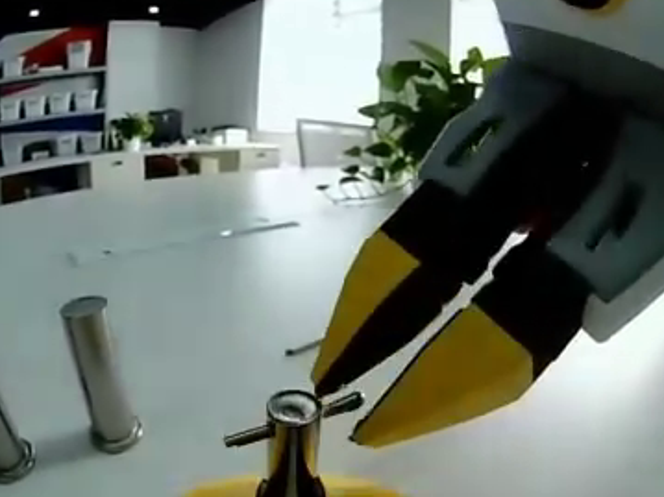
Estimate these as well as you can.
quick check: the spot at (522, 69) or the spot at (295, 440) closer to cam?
The spot at (295, 440)

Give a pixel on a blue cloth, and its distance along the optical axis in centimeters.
Not in this picture

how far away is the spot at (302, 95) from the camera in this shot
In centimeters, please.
Approximately 387.8 cm

